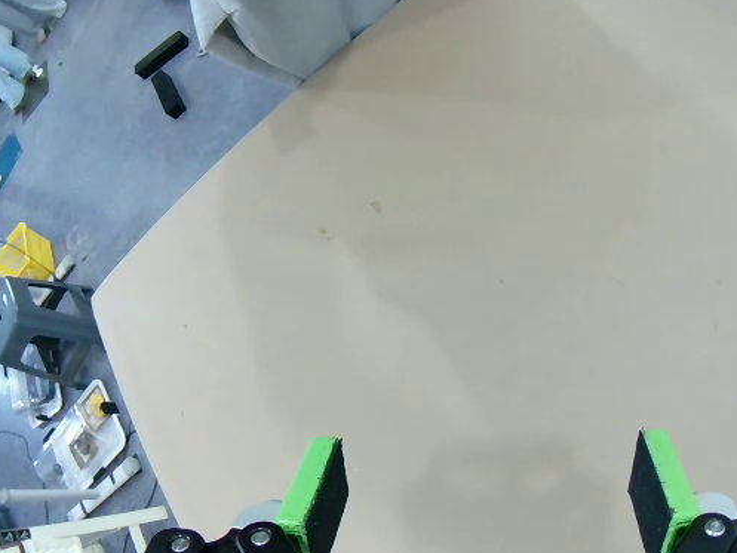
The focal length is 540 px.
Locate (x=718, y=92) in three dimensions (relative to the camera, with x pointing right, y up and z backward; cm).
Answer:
(30.1, 16.0, -37.5)

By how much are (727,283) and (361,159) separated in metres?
0.344

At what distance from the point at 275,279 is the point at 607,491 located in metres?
0.352

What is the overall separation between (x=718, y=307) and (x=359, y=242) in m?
0.311

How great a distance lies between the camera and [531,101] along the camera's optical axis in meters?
0.447

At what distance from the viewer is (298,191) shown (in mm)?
527

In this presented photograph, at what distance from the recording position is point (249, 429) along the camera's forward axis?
1.613 ft

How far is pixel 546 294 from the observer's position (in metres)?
0.406

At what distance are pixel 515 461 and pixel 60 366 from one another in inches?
75.32

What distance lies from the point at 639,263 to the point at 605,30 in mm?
227

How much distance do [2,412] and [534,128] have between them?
2.551 meters

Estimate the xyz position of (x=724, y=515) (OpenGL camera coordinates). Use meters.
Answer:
(0.066, -0.046, -0.078)

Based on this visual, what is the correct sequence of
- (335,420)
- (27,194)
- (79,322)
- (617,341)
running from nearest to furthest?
(617,341), (335,420), (79,322), (27,194)

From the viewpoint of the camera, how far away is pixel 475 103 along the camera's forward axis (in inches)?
18.48

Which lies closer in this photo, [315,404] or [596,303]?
[596,303]

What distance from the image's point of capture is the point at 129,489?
1.619 meters

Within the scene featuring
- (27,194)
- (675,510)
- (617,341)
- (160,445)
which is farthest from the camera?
(27,194)

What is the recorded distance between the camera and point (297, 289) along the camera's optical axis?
0.503 metres

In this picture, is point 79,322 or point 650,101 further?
point 79,322

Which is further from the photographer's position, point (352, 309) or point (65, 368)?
point (65, 368)

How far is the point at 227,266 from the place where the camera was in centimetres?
54.5

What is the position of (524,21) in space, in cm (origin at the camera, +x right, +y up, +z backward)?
(14.9, 24.9, -46.8)

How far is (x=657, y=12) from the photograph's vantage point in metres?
0.412
